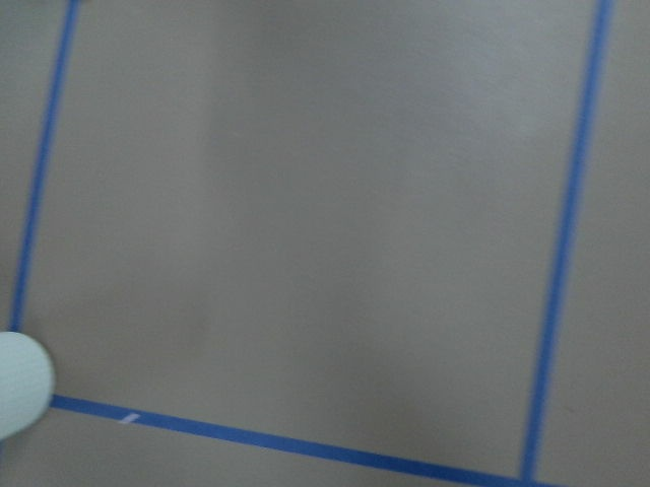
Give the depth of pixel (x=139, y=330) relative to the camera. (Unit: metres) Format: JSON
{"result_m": 0.354}
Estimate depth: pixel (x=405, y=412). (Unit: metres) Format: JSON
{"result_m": 0.325}
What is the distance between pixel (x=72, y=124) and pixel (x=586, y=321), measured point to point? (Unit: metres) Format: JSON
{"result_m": 0.406}
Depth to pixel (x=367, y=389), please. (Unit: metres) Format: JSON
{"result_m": 0.330}
